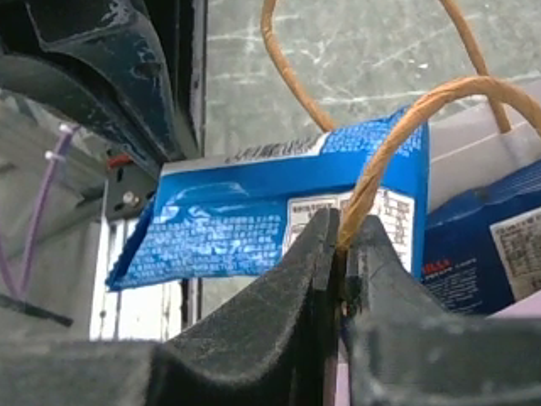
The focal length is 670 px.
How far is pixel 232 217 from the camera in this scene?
0.219 m

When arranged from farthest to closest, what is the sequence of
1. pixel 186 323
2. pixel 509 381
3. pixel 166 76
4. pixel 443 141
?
1. pixel 186 323
2. pixel 443 141
3. pixel 166 76
4. pixel 509 381

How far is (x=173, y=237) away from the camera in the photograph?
0.751 ft

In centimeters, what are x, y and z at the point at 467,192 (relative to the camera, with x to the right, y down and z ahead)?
(7.7, -0.4, 25.3)

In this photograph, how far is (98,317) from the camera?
1.922 feet

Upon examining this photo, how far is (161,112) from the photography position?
213 millimetres

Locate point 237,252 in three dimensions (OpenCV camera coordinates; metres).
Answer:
(-0.010, 0.015, 0.214)

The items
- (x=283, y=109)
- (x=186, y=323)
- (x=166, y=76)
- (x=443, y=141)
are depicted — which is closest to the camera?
(x=166, y=76)

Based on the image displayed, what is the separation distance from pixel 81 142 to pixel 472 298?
20.57 inches

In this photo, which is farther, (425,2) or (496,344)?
(425,2)

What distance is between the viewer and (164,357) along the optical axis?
3.9 centimetres

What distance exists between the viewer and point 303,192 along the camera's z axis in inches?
8.20

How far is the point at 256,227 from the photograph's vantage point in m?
0.213

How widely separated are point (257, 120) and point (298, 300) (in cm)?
50.3

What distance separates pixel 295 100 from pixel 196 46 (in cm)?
15.6

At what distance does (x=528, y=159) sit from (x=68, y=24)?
17.3 cm

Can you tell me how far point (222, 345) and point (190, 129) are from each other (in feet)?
0.549

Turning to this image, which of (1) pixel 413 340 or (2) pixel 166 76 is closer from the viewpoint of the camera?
(1) pixel 413 340

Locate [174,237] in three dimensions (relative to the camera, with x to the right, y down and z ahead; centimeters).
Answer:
(-3.1, 1.1, 22.9)

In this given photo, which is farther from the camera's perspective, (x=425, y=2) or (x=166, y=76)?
(x=425, y=2)

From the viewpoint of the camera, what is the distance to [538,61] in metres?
0.461

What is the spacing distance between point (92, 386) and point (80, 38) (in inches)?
5.01

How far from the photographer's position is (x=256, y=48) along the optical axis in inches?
24.82
